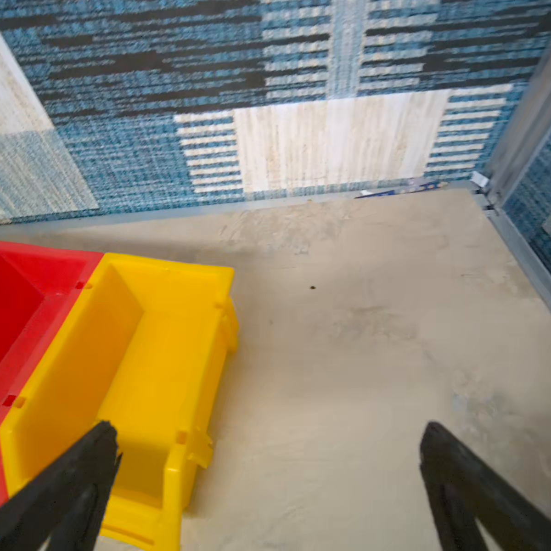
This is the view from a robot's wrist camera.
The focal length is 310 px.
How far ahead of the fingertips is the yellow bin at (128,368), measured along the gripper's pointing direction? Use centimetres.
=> approx. 16.0 centimetres
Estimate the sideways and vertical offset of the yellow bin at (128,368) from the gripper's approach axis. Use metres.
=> left by 0.128 metres, then down by 0.117 metres
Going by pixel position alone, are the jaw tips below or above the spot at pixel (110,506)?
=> above
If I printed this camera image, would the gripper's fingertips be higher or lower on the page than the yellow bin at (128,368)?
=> lower
